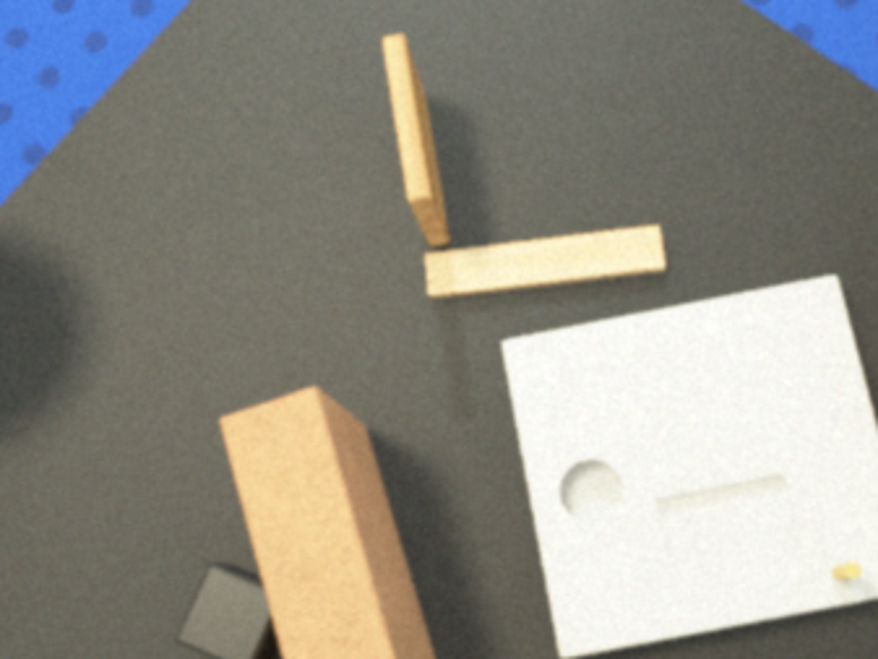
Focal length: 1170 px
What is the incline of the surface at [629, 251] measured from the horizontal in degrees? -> 0
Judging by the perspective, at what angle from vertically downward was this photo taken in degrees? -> 16
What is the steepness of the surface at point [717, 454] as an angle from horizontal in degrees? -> 0
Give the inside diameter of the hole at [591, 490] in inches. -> 0.8
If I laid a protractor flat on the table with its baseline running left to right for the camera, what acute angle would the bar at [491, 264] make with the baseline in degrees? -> 5
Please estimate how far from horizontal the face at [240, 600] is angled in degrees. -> 0
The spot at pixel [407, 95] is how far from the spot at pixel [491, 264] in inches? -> 2.6
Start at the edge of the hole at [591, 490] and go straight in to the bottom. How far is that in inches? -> 0.3
